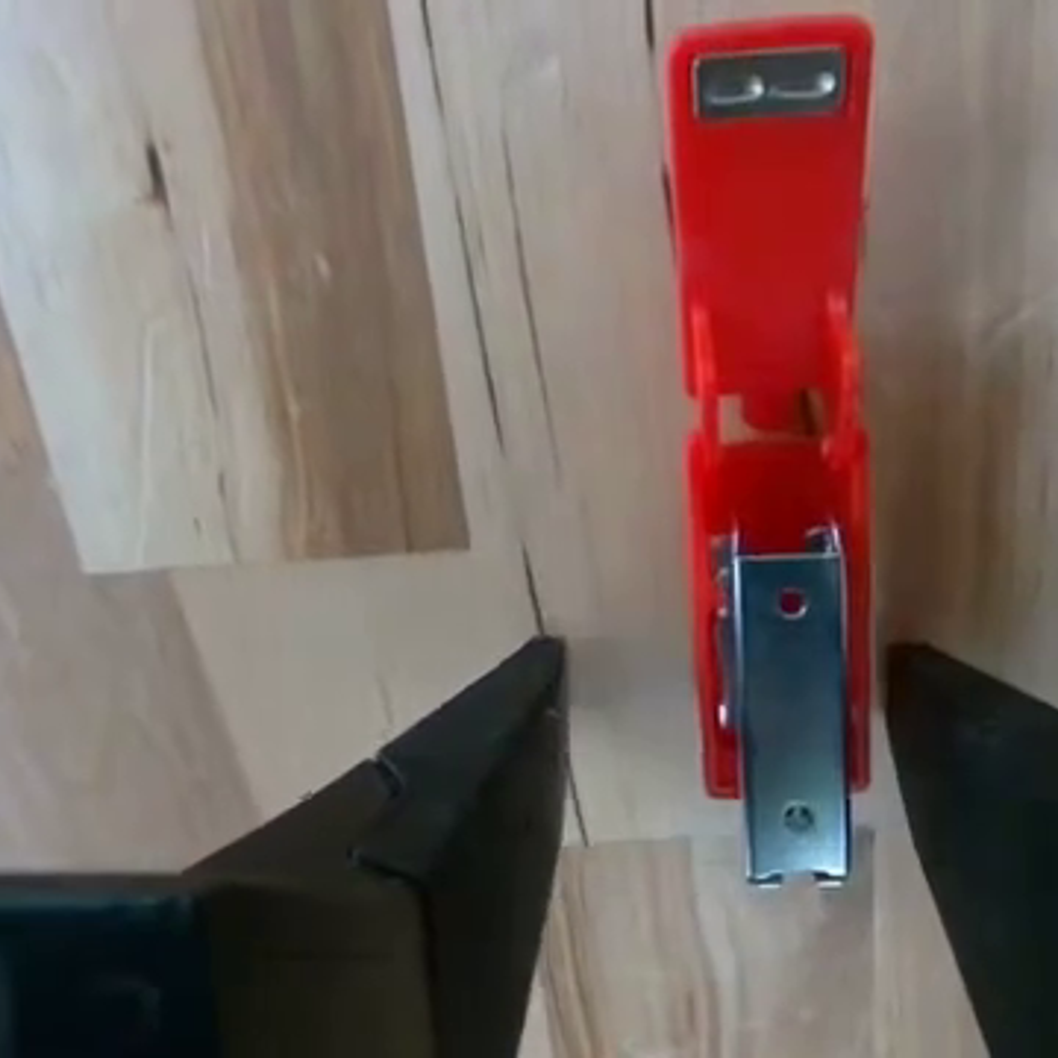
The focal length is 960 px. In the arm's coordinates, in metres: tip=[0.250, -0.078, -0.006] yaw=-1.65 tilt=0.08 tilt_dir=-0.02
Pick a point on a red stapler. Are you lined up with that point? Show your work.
Red stapler: pixel (774, 442)
Going straight down, the gripper lands at: (734, 703)
Gap right in the image ≈ 0.003 m
Gap up in the image ≈ 0.031 m
Image right, in the arm's axes = (cos(yaw), sin(yaw)) = (cos(-1.65), sin(-1.65)) = (-0.079, -0.997)
Image up, in the arm's axes = (-sin(yaw), cos(yaw)) = (0.997, -0.079)
Move = gap right × image right + gap up × image up = 0.003 × (-0.079, -0.997) + 0.031 × (0.997, -0.079) = (0.031, -0.005) m
Target = tip + move = (0.250, -0.078) + (0.031, -0.005) = (0.281, -0.083) m
Length of the move = √(0.031² + (-0.005)²) = 0.031 m
Lined up (within 0.02 m)? 0.031 ≥ 0.02, so no
